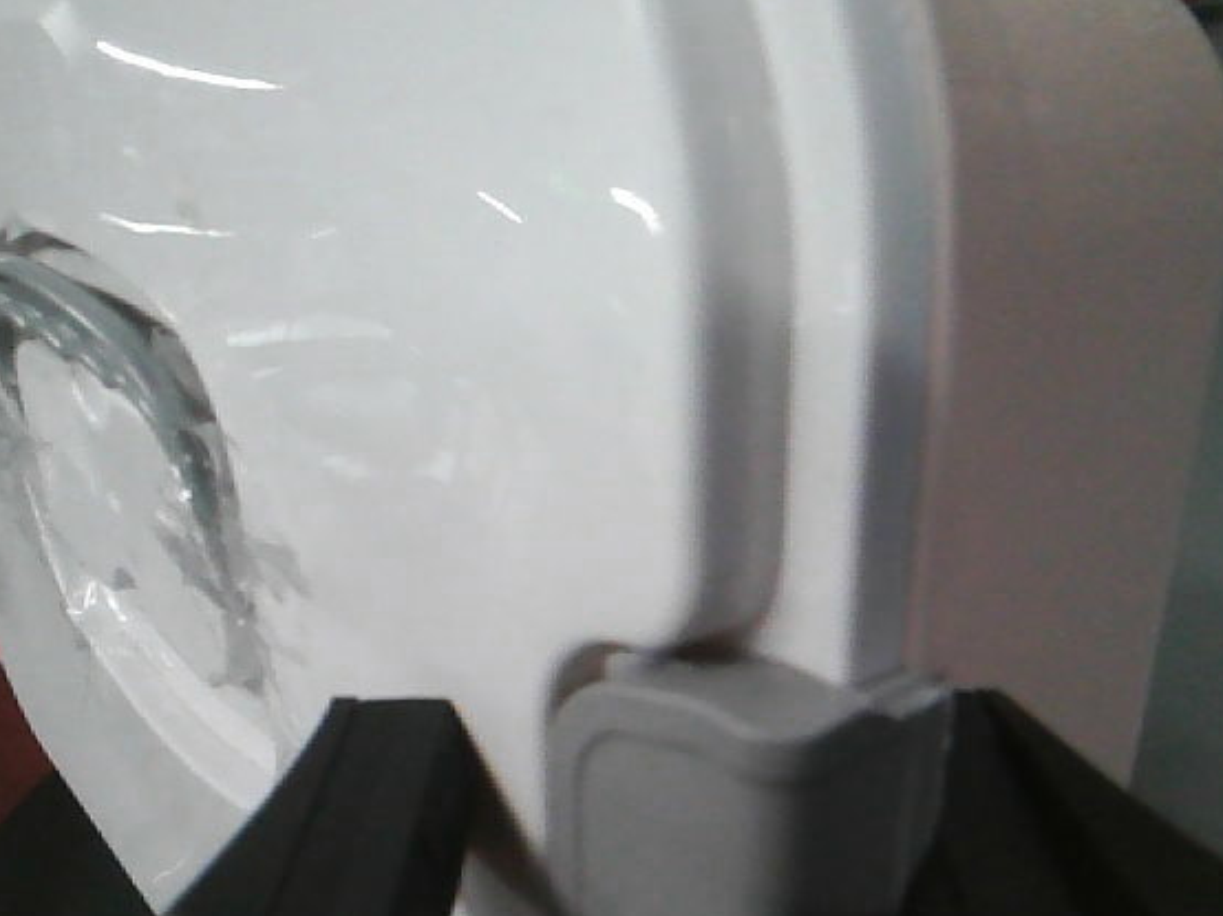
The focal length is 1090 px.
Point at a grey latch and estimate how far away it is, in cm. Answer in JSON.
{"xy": [745, 808], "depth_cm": 8.5}
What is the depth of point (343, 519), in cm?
12.2
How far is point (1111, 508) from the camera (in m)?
0.12
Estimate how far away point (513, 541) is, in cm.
10.8
